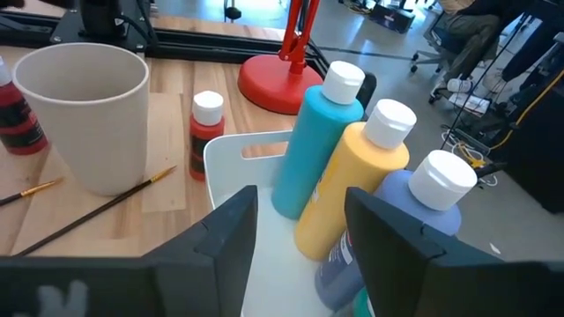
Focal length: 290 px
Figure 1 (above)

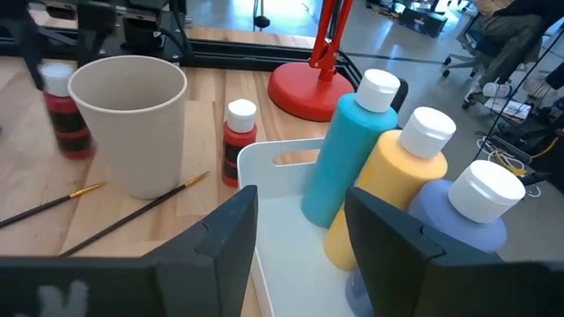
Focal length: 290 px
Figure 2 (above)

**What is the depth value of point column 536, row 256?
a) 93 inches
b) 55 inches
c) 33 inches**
b

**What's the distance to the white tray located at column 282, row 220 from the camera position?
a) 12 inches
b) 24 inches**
a

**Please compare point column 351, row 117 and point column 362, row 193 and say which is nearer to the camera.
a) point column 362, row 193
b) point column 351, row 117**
a

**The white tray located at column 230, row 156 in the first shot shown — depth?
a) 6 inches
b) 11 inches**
b

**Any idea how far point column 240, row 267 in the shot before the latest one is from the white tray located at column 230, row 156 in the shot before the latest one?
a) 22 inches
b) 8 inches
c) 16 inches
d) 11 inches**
b

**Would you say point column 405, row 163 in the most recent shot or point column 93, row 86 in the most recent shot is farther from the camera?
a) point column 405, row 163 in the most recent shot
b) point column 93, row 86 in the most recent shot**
b

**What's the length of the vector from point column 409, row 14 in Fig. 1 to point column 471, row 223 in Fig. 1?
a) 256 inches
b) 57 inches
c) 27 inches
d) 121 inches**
d

